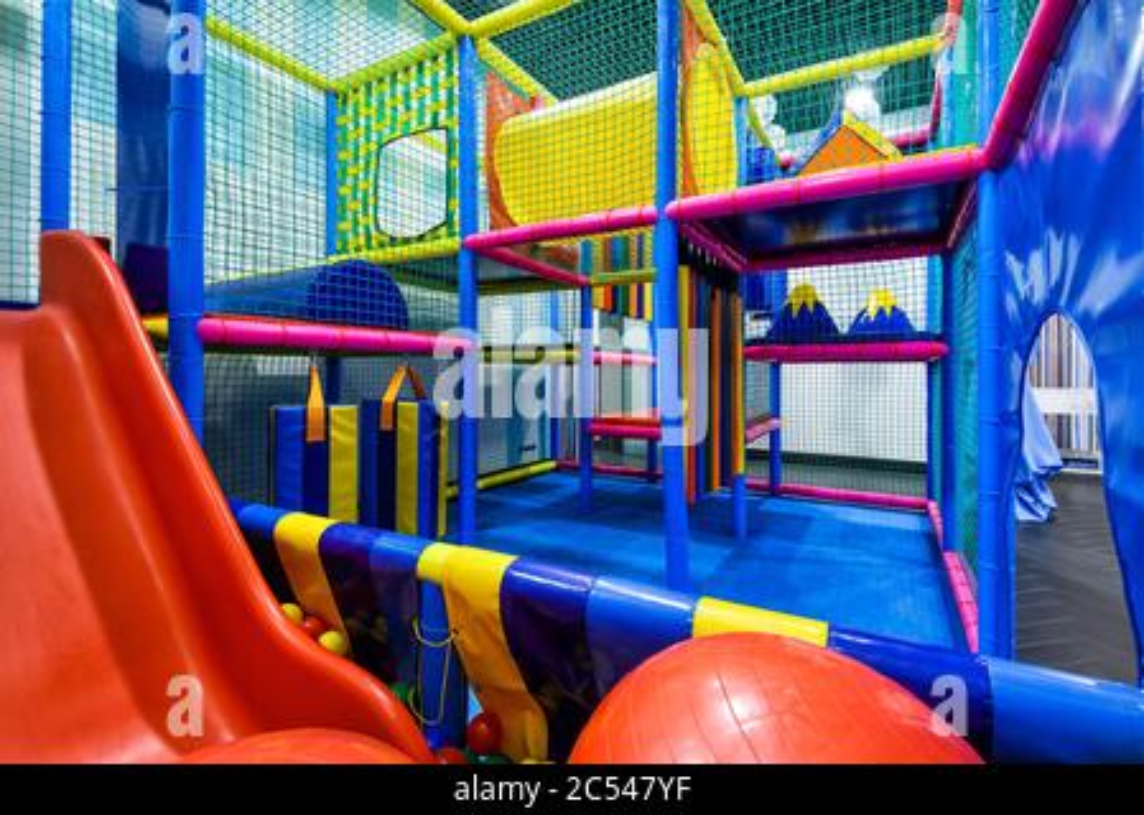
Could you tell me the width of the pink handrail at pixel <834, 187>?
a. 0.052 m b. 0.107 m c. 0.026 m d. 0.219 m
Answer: b.
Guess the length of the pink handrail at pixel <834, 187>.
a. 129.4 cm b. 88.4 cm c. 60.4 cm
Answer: a.
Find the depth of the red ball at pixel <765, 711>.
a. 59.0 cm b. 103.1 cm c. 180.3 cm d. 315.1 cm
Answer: b.
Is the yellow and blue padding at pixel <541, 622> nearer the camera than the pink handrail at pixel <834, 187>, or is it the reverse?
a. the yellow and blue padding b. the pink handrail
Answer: a.
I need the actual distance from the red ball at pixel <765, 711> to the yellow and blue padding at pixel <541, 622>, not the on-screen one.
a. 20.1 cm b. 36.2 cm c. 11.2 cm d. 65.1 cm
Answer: d.
